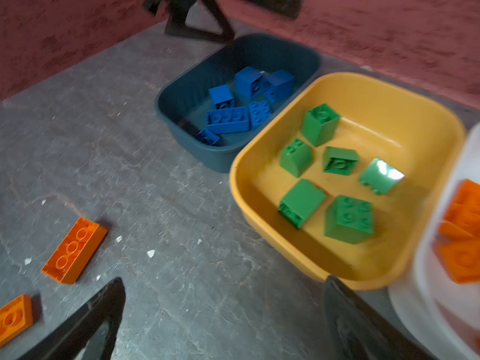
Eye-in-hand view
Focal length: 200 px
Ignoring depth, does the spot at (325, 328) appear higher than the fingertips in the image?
No.
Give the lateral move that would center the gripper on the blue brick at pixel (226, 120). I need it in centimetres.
Just about 1.4 centimetres to the right.
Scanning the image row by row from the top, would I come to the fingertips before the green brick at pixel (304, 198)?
No.
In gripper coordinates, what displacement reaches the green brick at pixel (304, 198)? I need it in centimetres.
The fingertips will meet the green brick at pixel (304, 198) after a gripper-frame move of 9.5 centimetres to the right, 3.4 centimetres down and 12.4 centimetres forward.
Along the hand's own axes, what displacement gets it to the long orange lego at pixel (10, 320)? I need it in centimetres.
You'd move 22.0 centimetres to the left, 13.9 centimetres down and 6.7 centimetres forward.
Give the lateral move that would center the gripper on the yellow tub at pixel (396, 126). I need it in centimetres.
Just about 23.8 centimetres to the right.
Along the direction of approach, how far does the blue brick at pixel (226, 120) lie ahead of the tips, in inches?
10.0 inches in the pointing direction.
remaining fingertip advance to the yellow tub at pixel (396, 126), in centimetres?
Roughly 20.3 centimetres ahead of the tips.
